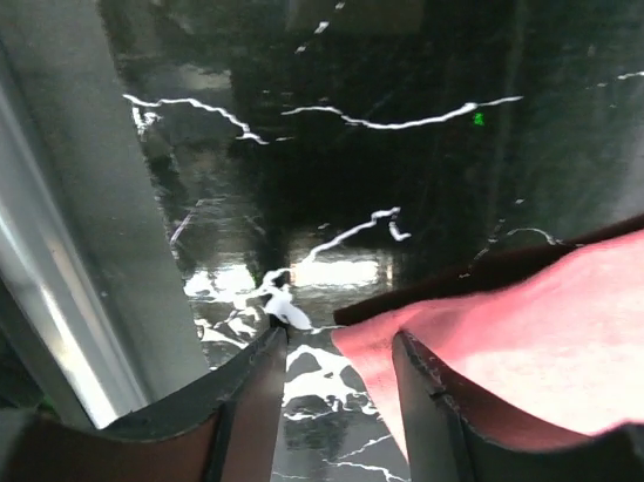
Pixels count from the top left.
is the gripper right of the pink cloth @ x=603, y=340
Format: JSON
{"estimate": false}
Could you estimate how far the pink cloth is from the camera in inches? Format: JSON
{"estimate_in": 5.9}
